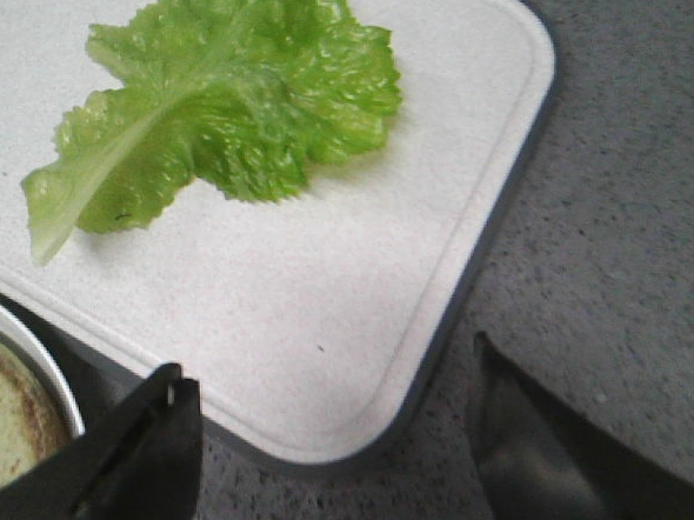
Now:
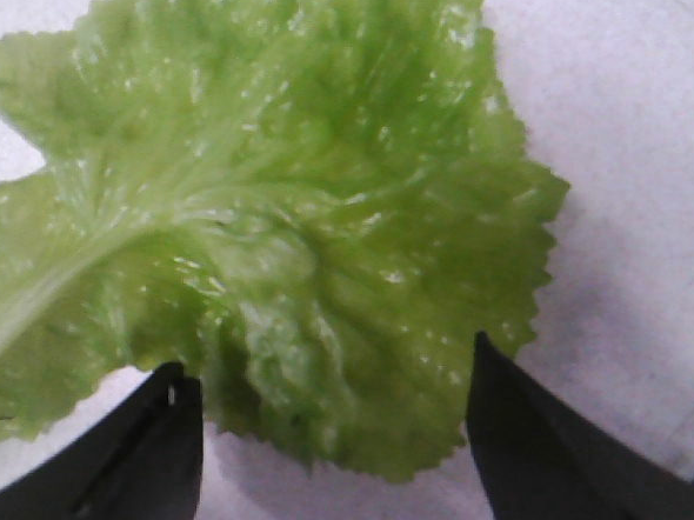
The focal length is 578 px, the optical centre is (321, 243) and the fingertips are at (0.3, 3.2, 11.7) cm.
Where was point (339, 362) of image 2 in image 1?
[302, 121]
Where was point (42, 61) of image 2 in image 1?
[117, 37]
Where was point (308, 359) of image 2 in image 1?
[286, 118]
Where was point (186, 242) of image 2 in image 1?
[213, 94]
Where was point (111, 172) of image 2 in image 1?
[165, 76]
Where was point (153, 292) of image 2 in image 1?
[198, 135]
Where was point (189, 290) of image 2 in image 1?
[217, 133]
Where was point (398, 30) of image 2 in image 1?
out of view
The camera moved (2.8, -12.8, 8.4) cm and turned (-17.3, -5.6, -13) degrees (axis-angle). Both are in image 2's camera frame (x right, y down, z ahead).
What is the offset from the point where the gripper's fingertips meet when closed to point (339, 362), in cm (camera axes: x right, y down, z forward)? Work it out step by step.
Match in image 1: (302, 121)
Lens distortion: small
Corrected for the turn = (302, 121) rotated by (17.3, 5.6, 13) degrees = (413, -74)
Shift in y = -74 − 362 = -436 px
Pixels from centre = -74 − 243 = -317 px
Depth = (focal length × move down − pixels from centre × move ahead) / shift = (578 × (-12.8) − (-317) × 8.4) / (-436) = (-7398.4 − (-2662.8)) / (-436) = -4735.6 / (-436) = 10.9 cm
Right of the camera = (x − centre x) × depth / focal length = (339 − 321) × 10.9 / 578 = 0.3 cm
Down from the camera = (y − centre y) × depth / focal length = (362 − 243) × 10.9 / 578 = 2.2 cm
From the fingertips = (right, down, depth) − fingertips = (0.3, 2.2, 10.9) − (0.3, 3.2, 11.7) = (0.0, -1.0, -0.8) cm
Between the fingers? maybe
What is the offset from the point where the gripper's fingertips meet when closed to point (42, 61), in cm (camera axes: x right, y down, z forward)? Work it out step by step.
Match in image 1: (117, 37)
Lens distortion: small
Corrected for the turn = (117, 37) rotated by (17.3, 5.6, 13) degrees = (228, -224)
Shift in y = -224 − 61 = -285 px
Pixels from centre = -224 − 243 = -467 px
Depth = (focal length × move down − pixels from centre × move ahead) / shift = (578 × (-12.8) − (-467) × 8.4) / (-285) = (-7398.4 − (-3922.8)) / (-285) = -3475.6 / (-285) = 12.2 cm
Right of the camera = (x − centre x) × depth / focal length = (42 − 321) × 12.2 / 578 = -5.9 cm
Down from the camera = (y − centre y) × depth / focal length = (61 − 243) × 12.2 / 578 = -3.8 cm
From the fingertips = (right, down, depth) − fingertips = (-5.9, -3.8, 12.2) − (0.3, 3.2, 11.7) = (-6.2, -7.0, 0.5) cm
Between the fingers? no
